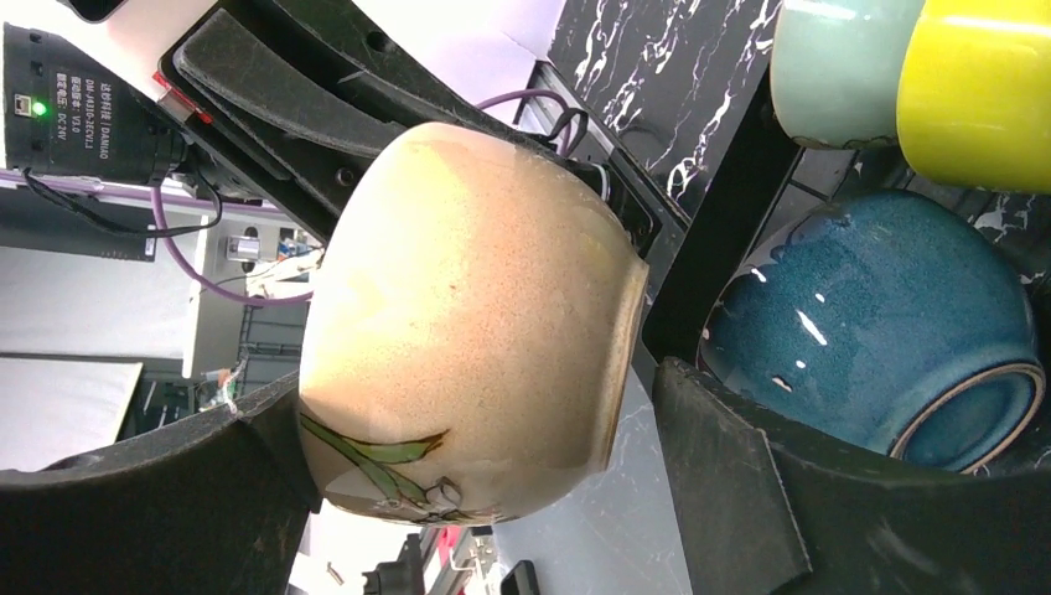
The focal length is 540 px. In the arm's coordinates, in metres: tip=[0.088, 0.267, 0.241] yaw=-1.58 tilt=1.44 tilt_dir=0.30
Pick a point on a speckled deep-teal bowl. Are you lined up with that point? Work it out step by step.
Speckled deep-teal bowl: at (870, 334)
Where the gripper would land, going straight down: (769, 392)
Error right in the image ≈ 0.033 m
Error up in the image ≈ 0.013 m
Image right, in the arm's axes = (cos(yaw), sin(yaw)) = (cos(-1.58), sin(-1.58)) = (-0.009, -1.000)
Image up, in the arm's axes = (-sin(yaw), cos(yaw)) = (1.000, -0.009)
Move = error right * image right + error up * image up = 0.033 * (-0.009, -1.000) + 0.013 * (1.000, -0.009) = (0.013, -0.033) m
Target = tip + move = (0.088, 0.267) + (0.013, -0.033) = (0.101, 0.234) m
Length of the move = sqrt(0.013^2 + (-0.033)^2) = 0.035 m
Lined up (within 0.02 m)? 0.035 >= 0.02, so no
